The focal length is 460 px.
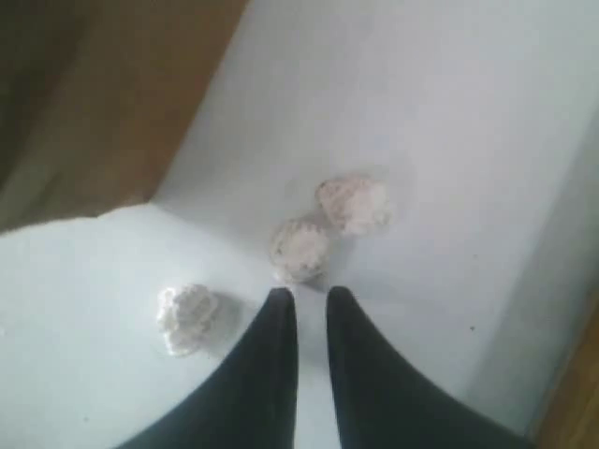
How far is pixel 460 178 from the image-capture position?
132 millimetres

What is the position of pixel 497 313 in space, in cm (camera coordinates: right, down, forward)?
(5.6, 3.1, 13.1)

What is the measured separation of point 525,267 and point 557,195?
2.3 cm

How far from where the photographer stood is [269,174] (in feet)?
0.427

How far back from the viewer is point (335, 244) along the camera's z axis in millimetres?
130

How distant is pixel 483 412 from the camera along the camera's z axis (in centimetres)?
13.1

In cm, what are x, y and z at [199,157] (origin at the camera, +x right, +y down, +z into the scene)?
(-2.8, -1.3, 13.0)

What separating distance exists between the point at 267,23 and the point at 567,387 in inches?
5.06

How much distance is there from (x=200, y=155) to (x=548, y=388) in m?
0.117

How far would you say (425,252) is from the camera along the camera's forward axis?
0.429 ft

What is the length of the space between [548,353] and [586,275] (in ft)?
0.080

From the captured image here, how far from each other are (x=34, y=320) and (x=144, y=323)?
30mm

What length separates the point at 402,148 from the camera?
131 mm

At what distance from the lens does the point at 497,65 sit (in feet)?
0.437

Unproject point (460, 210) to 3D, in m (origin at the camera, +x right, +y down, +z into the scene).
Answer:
(0.046, 0.002, 0.132)

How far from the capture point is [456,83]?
133 millimetres

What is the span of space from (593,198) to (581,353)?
43mm

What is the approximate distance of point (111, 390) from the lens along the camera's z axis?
0.127 metres
